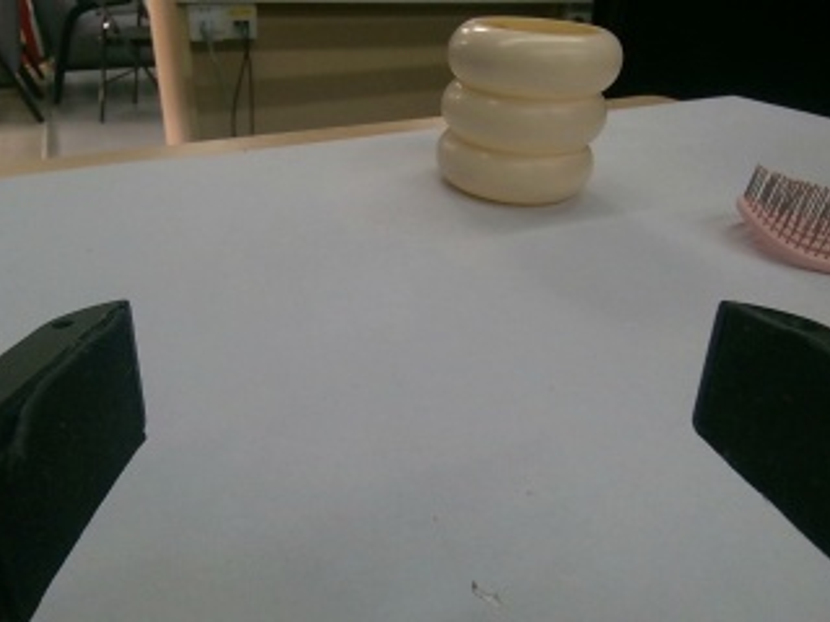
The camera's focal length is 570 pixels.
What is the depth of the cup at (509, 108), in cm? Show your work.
Physical size ~ 10.0 cm
Opposite edges: (441, 101), (604, 119)
Size in pixels = sqrt((604 - 441)**2 + (119 - 101)**2) = 164 px
Distance from the camera = focal length * physical size / size in pixels = 570 * 10.0 / 164 = 34.8 cm
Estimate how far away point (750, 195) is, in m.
0.335
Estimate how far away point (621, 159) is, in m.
0.454
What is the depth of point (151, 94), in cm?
342.4
